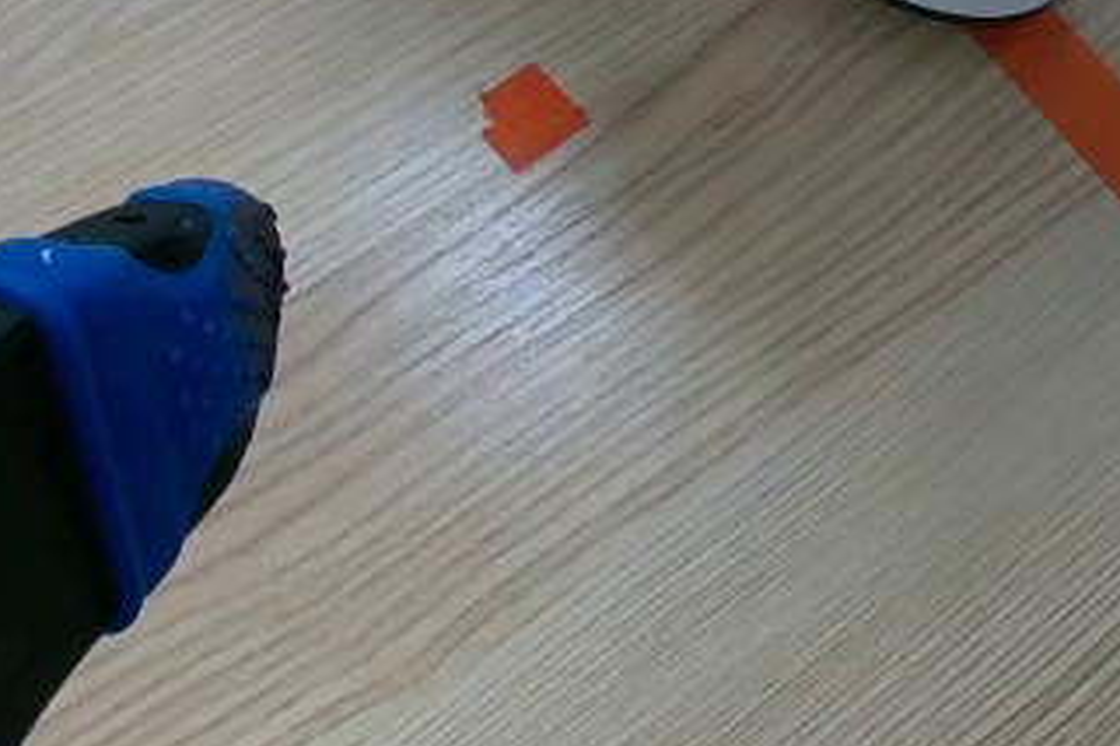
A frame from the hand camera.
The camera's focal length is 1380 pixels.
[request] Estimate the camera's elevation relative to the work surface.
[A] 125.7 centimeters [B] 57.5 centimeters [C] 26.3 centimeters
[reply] [C]
